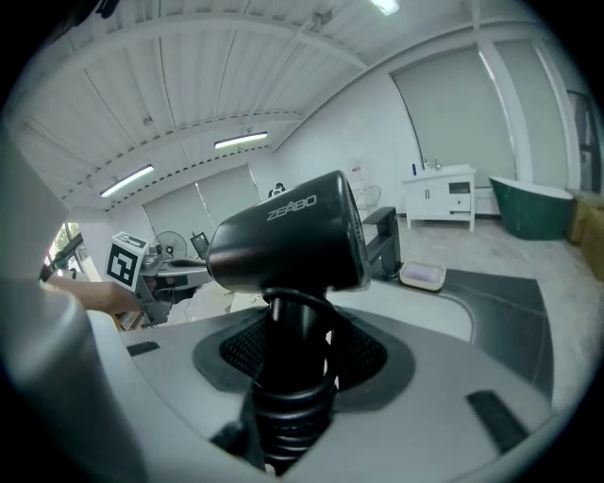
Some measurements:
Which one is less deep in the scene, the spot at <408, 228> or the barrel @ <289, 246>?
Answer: The barrel @ <289, 246>.
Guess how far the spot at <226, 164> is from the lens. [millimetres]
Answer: 3780 mm.
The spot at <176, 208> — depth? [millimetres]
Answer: 3242 mm.
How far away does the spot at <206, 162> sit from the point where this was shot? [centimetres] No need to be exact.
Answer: 342 cm.
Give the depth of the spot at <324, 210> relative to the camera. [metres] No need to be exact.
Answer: 0.08 m.
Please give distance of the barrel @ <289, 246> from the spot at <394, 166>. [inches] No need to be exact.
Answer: 112 in.
